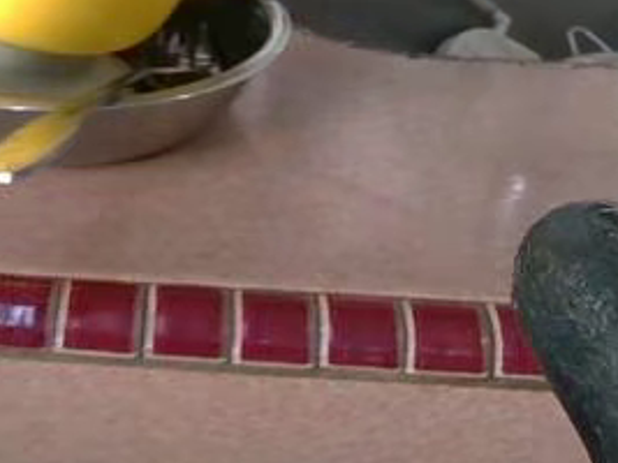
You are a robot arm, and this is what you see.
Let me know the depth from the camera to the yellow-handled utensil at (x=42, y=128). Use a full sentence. In this image, the depth of the yellow-handled utensil at (x=42, y=128) is roughly 18 cm.
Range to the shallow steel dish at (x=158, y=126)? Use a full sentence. Relative to the camera, the shallow steel dish at (x=158, y=126) sits at a depth of 24 cm.
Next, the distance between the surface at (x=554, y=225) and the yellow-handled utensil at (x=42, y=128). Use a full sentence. The segment joining the surface at (x=554, y=225) and the yellow-handled utensil at (x=42, y=128) has a length of 11 cm.
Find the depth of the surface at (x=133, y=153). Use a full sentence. From the lens, the surface at (x=133, y=153) is about 25 cm away.
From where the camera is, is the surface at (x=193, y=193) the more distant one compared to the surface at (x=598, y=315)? yes
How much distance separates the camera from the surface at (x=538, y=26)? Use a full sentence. From the viewpoint of this photo, the surface at (x=538, y=26) is 68 cm away.
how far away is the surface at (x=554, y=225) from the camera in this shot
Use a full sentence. In this image, the depth of the surface at (x=554, y=225) is roughly 10 cm.
